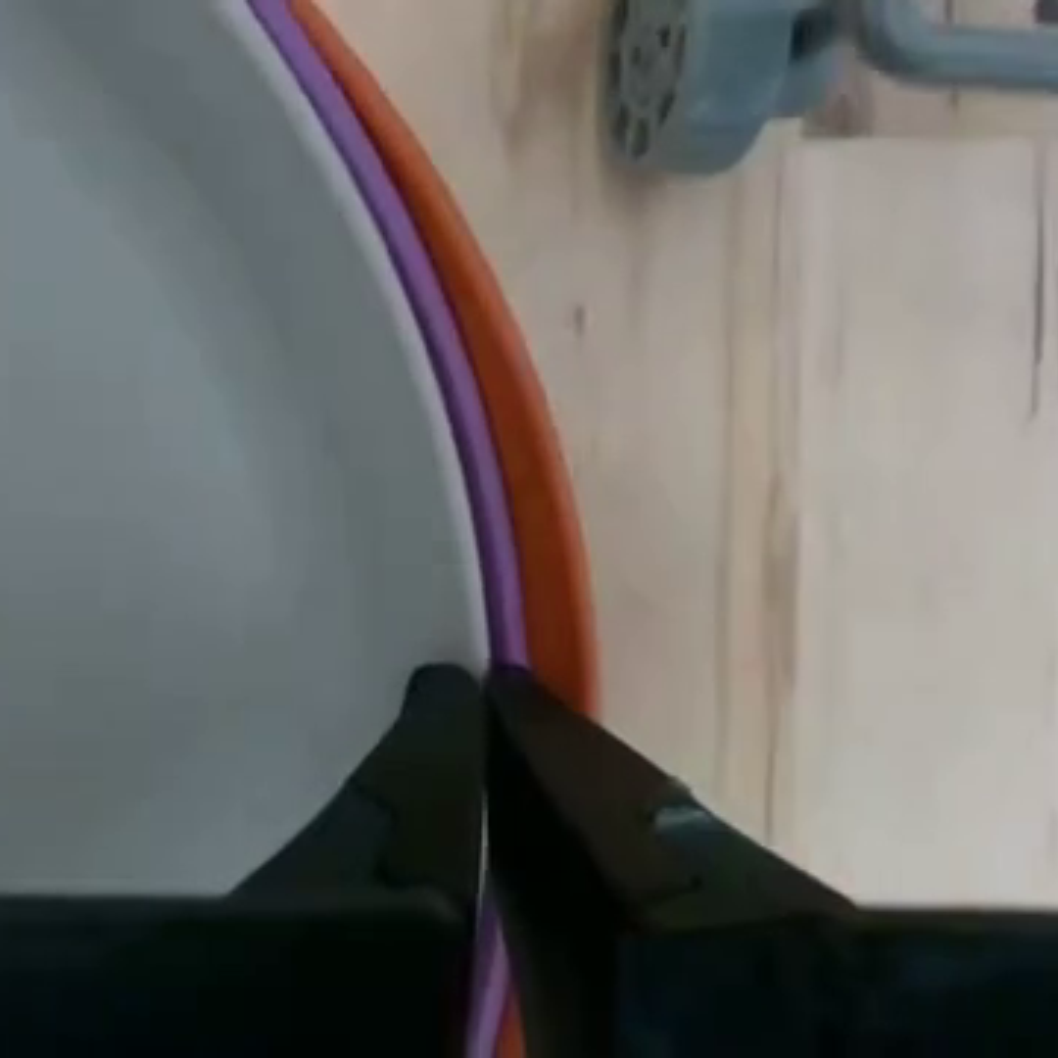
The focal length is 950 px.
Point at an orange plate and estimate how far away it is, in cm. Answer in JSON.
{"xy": [551, 556], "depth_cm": 11.3}
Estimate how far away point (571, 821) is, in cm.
7.0
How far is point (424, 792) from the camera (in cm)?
7.2
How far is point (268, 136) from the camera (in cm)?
10.2
